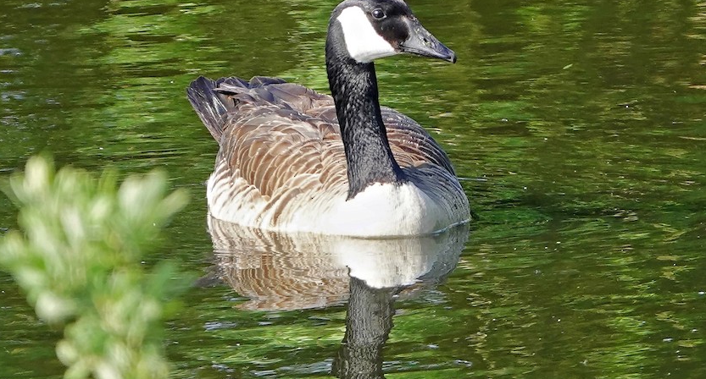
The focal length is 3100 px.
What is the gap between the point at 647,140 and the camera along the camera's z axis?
21278mm

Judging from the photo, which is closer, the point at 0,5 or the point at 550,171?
the point at 550,171

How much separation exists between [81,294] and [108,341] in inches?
5.5

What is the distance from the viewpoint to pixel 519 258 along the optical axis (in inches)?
684

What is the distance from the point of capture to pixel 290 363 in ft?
47.1

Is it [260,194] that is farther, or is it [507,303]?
[260,194]

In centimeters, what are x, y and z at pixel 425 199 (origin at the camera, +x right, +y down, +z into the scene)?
(43, 6, 1869)

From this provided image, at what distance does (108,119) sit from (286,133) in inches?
135

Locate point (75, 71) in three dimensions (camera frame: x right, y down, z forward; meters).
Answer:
(-2.37, -1.01, 26.46)

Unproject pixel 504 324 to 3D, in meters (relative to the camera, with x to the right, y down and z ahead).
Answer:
(0.74, 0.66, 15.04)

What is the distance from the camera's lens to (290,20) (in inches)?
1168

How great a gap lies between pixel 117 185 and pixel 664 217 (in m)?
3.84

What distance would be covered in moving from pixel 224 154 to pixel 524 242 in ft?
12.3

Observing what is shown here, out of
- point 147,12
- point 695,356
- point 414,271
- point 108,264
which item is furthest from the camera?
point 147,12

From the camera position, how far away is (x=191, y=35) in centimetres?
2881

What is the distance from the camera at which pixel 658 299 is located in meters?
15.5

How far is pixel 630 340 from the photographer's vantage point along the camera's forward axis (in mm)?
14340

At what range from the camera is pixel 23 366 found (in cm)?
1450

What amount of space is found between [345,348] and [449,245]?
12.2 feet

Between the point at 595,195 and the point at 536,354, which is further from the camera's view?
the point at 595,195

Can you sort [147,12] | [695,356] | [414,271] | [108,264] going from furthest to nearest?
[147,12] > [414,271] > [695,356] > [108,264]

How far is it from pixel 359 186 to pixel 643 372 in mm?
5526

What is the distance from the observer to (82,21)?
30.0m
